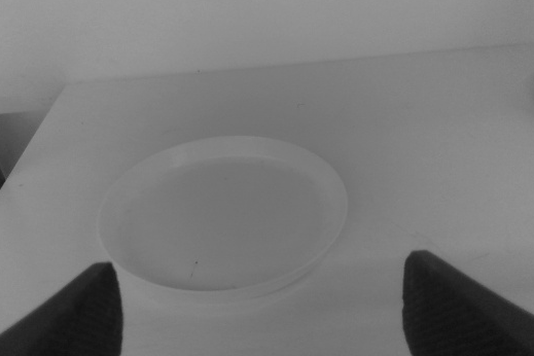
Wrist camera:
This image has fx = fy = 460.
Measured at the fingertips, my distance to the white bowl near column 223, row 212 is 251 millimetres.
